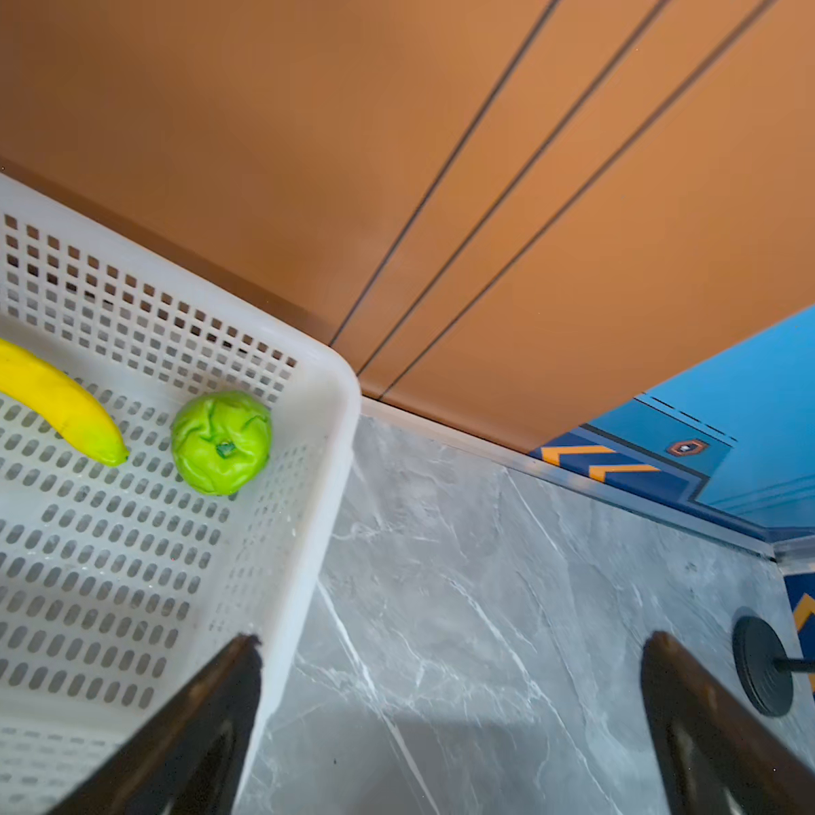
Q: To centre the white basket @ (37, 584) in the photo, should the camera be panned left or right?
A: left
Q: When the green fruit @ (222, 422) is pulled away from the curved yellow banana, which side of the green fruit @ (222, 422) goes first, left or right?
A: right
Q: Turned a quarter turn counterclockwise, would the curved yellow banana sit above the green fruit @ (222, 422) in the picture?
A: no
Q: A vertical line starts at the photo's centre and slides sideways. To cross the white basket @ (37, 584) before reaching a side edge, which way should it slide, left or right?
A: left
